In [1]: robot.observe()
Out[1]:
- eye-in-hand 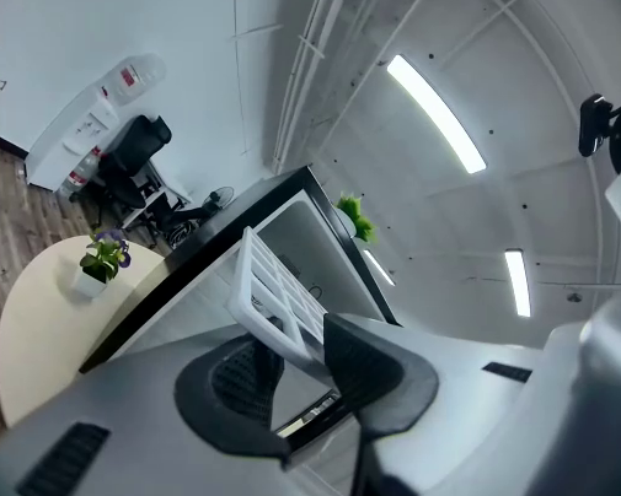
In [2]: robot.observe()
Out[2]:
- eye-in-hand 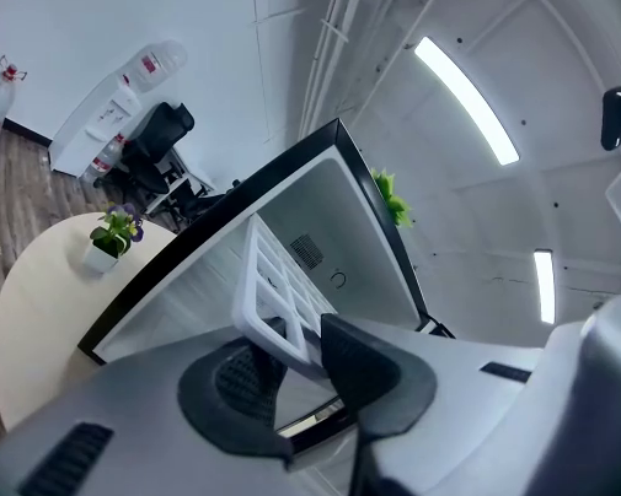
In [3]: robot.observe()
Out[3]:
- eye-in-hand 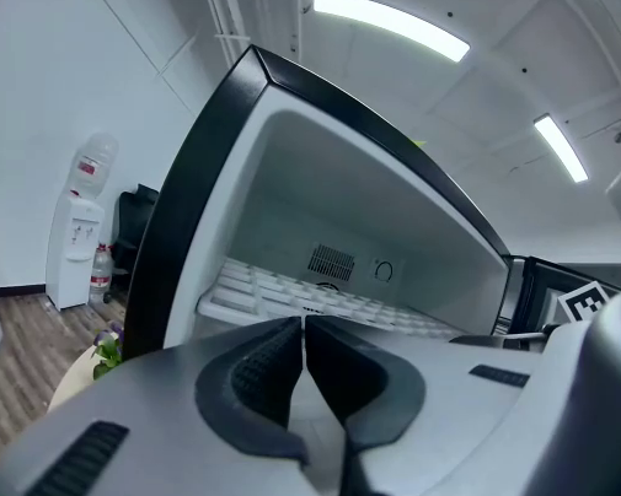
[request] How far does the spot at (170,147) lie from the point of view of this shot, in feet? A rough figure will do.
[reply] About 5 feet.
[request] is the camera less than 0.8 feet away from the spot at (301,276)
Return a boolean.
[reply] False
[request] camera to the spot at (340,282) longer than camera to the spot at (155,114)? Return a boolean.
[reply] False
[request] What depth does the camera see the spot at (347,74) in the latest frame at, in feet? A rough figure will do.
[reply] About 7 feet.
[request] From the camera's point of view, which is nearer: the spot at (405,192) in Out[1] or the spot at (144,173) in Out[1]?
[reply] The spot at (144,173) in Out[1].
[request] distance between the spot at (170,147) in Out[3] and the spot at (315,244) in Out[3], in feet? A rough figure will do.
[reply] About 7 feet.
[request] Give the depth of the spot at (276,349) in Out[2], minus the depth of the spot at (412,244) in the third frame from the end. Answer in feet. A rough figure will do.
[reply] -14 feet.
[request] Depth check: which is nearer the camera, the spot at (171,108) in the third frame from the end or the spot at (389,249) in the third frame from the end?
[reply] The spot at (171,108) in the third frame from the end.
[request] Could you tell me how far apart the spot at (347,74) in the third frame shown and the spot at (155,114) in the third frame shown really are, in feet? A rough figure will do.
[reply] About 9 feet.
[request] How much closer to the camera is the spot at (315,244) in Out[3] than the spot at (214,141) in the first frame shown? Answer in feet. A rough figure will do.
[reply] 7 feet.
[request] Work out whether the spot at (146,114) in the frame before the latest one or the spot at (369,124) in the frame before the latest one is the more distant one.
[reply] The spot at (369,124) in the frame before the latest one.
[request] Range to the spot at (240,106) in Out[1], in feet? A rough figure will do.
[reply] About 7 feet.
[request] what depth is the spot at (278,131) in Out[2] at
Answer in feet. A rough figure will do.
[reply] About 11 feet.
